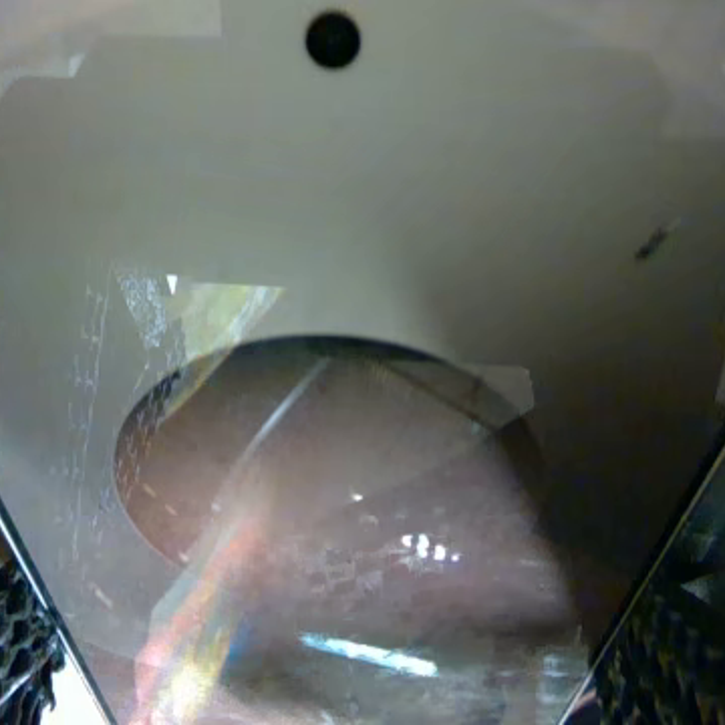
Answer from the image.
the phone lateral displacement from the gripper axis:
Right: 0.003 meters
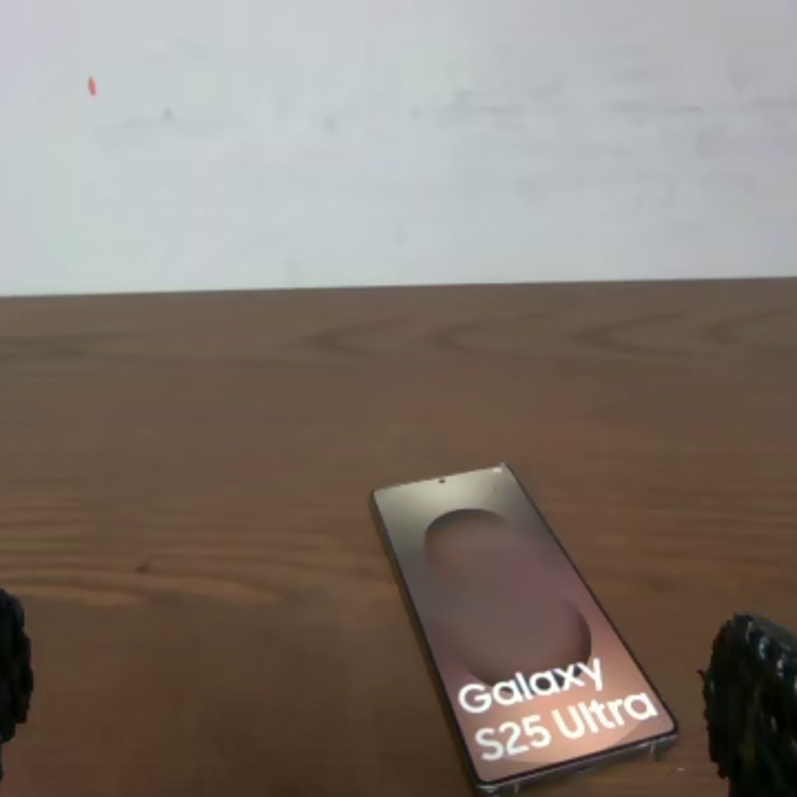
the phone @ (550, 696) lateral displacement from the gripper axis:
Right: 0.065 meters
